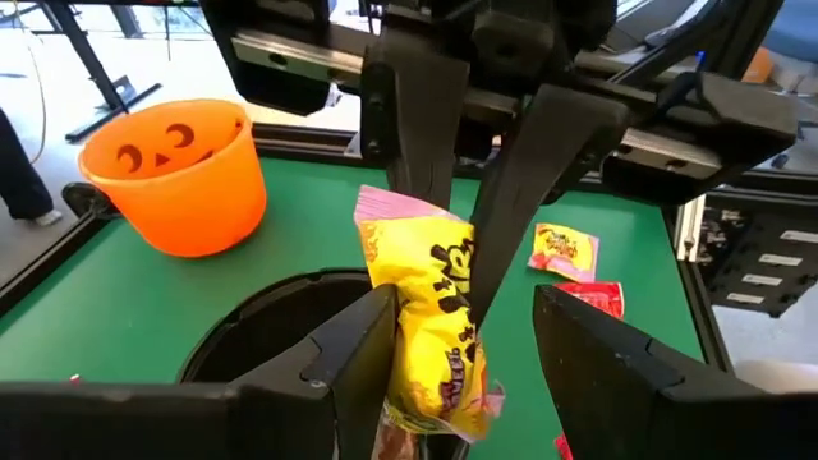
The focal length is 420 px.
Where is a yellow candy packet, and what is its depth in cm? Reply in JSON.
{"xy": [416, 237], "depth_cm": 10.7}
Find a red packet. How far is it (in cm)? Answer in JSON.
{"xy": [601, 294], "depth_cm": 42.8}
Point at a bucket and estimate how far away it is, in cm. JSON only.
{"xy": [169, 159], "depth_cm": 53.1}
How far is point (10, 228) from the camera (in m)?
1.85
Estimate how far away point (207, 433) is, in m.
0.04
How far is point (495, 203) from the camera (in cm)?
11.7
